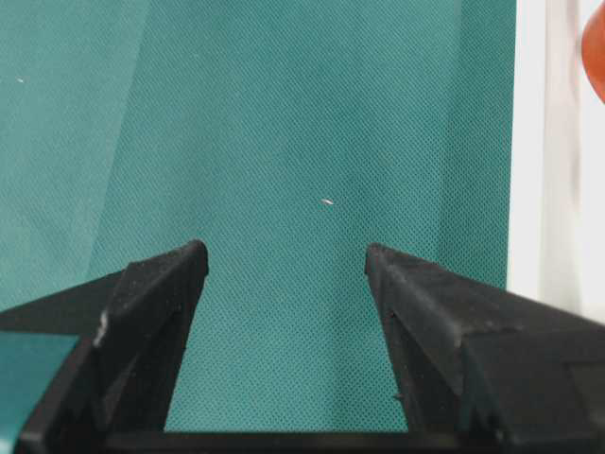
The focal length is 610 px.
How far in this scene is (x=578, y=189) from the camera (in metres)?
0.239

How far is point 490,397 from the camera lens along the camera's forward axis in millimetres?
85

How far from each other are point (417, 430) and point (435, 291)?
31mm

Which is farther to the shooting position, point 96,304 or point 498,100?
point 498,100

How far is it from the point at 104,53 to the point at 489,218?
0.168 m

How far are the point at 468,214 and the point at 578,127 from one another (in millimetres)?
59

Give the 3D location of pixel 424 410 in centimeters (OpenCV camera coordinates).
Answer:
(2.4, 3.4, 11.9)

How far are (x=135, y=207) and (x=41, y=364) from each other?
160mm

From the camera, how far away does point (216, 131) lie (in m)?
0.244

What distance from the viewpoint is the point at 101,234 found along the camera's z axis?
231 mm

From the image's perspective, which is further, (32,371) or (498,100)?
(498,100)

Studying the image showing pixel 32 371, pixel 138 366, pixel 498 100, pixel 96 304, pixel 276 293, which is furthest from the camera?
pixel 498 100

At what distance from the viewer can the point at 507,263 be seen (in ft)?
0.763

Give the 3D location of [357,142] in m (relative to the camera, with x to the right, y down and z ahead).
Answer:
(0.024, -0.037, 0.245)

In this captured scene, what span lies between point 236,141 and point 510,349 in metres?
0.176

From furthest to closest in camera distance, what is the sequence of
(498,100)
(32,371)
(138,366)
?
(498,100)
(138,366)
(32,371)

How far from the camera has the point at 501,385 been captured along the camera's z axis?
0.082 metres

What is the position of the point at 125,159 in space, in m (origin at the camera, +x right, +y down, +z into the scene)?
(-0.068, -0.030, 0.239)

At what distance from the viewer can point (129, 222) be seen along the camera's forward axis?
23.3 centimetres

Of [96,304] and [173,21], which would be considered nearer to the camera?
[96,304]

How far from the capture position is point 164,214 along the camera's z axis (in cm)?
23.4

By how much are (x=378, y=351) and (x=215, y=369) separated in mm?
59

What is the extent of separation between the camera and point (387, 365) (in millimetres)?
222
